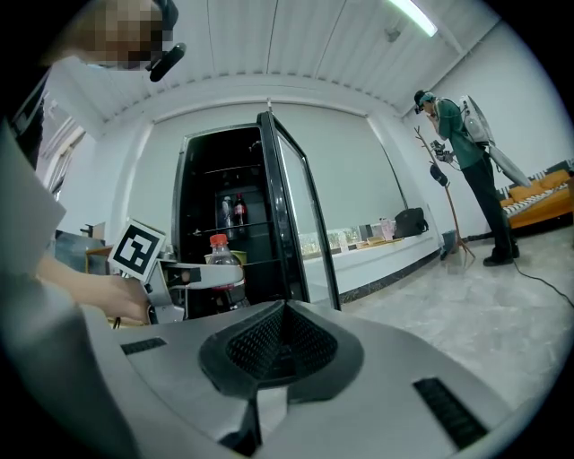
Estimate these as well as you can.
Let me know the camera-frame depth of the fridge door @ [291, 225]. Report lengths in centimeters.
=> 36.4
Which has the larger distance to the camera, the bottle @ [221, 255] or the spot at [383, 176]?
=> spot at [383, 176]
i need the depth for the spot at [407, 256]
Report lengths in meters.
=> 1.134
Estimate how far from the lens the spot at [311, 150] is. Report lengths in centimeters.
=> 140.8
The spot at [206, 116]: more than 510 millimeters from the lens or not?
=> yes
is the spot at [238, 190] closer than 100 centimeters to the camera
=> yes
